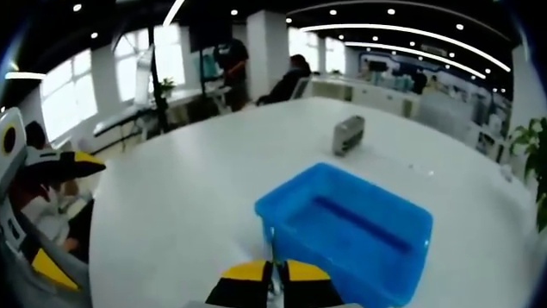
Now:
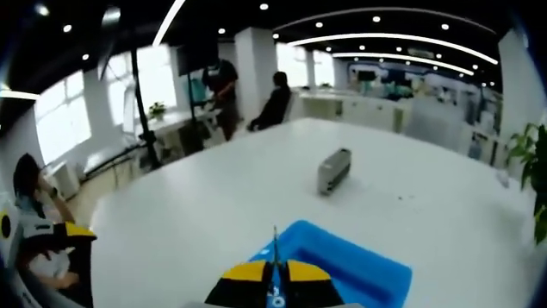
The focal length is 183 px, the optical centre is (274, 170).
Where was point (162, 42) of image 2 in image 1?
[173, 22]
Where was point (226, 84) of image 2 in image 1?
[236, 62]
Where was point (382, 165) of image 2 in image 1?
[392, 139]
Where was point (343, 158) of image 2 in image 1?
[357, 123]
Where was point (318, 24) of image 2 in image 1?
[332, 11]
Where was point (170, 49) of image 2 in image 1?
[181, 29]
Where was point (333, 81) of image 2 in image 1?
[344, 69]
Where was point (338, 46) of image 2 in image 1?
[351, 35]
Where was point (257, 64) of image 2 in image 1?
[269, 46]
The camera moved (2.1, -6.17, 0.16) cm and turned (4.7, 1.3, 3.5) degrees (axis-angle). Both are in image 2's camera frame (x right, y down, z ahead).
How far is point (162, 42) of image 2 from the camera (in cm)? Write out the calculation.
Match in image 1: (173, 22)
Lens distortion: too large to triangulate
Estimated depth ≈ 273.5 cm
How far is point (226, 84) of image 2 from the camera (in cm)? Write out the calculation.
Match in image 1: (236, 62)
Lens distortion: too large to triangulate
Estimated depth ≈ 208.9 cm
